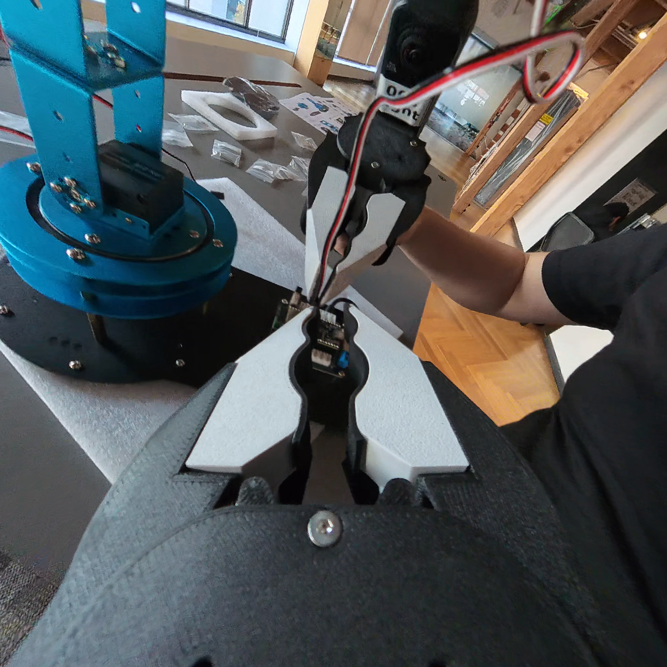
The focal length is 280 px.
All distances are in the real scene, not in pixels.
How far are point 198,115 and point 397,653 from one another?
0.616m

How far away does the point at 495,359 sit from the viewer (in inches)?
96.06

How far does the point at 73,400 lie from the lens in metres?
0.165

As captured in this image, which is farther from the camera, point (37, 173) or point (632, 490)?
point (632, 490)

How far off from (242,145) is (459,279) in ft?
1.339

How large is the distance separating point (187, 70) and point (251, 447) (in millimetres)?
782

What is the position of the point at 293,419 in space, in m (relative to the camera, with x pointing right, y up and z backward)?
(-0.011, -0.023, -0.075)

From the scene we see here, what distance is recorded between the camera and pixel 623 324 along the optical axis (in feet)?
0.876

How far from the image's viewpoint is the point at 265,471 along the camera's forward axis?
67 millimetres

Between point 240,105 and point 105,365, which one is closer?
point 105,365

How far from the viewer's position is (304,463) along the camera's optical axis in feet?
0.663

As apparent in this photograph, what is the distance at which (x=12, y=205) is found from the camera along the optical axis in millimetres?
138

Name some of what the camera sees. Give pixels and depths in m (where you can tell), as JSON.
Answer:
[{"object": "circuit board", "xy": [326, 343], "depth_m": 0.228}, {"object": "cable", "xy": [469, 68]}]

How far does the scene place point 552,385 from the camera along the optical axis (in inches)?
102.07

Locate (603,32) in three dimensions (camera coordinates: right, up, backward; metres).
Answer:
(2.986, 3.328, -3.090)

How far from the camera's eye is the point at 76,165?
0.126 m

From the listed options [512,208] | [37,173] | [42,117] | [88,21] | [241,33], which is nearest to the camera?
[42,117]

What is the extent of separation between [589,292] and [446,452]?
37.6 cm
